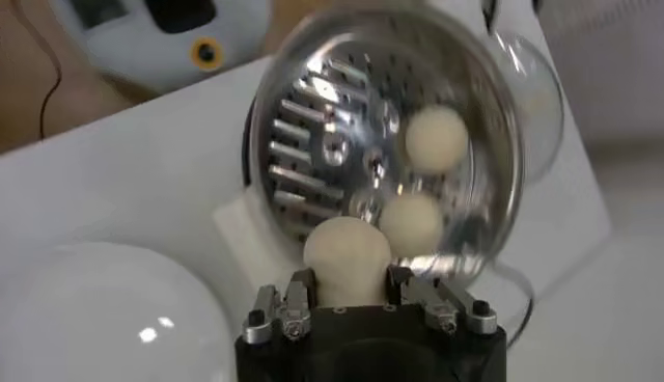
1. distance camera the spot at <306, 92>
36.5 cm.
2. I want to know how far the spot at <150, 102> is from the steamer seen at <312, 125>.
23.6 cm.
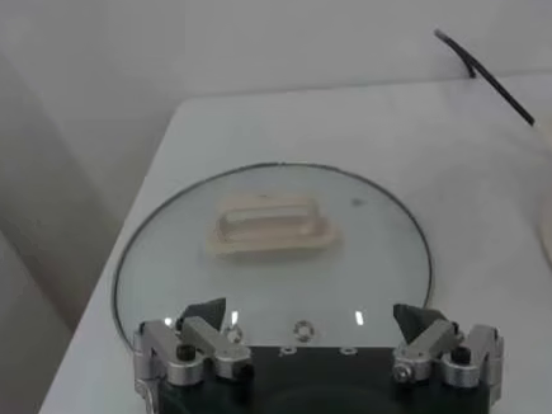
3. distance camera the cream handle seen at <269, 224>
33.5 cm.
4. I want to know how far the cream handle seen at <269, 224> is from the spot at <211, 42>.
35.5 cm.
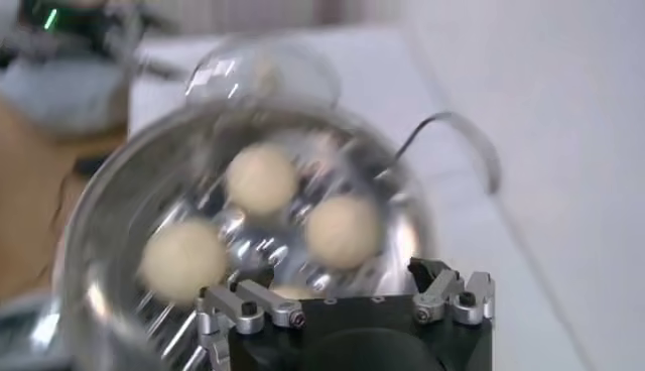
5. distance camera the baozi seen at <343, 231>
30.3 cm.
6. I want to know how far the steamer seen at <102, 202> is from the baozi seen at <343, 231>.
21.5 cm.
